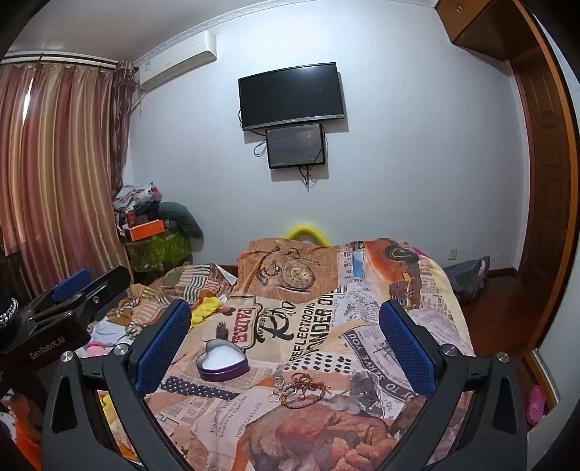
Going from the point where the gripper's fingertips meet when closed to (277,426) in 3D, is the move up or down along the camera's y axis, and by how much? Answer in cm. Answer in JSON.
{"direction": "down", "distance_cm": 20.9}

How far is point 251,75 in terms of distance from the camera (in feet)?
4.362

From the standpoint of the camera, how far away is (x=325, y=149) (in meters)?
1.448

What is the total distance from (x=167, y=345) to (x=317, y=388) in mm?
303

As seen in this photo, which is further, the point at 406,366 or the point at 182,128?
the point at 182,128

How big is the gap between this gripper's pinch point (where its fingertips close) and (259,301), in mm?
633

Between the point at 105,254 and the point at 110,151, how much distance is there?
1.013 meters

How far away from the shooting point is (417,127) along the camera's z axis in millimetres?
1234

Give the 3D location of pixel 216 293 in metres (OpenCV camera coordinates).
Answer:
(-0.350, 0.282, 1.119)

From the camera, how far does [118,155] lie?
1.665 metres

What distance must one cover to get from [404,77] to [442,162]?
692mm

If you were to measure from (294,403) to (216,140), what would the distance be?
1.807 meters

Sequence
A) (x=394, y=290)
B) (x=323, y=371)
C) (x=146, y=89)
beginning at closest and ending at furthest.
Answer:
(x=323, y=371)
(x=394, y=290)
(x=146, y=89)

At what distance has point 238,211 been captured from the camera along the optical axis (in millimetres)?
1775

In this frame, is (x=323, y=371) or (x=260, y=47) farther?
(x=260, y=47)

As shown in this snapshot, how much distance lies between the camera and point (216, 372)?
35.1cm

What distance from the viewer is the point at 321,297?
0.609m

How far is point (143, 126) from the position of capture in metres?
1.747

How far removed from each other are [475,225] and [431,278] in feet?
4.101

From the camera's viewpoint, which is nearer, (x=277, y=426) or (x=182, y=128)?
(x=277, y=426)

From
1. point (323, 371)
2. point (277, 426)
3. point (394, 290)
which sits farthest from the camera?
point (394, 290)

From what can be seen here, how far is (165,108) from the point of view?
64.59 inches

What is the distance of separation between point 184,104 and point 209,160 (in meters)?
0.631

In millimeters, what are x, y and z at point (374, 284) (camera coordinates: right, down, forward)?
(289, 141, 660)

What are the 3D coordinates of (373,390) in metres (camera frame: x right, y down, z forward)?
(0.142, 0.236, 0.272)

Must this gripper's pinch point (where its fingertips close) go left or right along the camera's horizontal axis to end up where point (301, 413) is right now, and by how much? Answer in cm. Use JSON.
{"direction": "right", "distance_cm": 2.4}

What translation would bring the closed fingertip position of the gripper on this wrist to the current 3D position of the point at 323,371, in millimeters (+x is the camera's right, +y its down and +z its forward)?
(67, 187, 201)
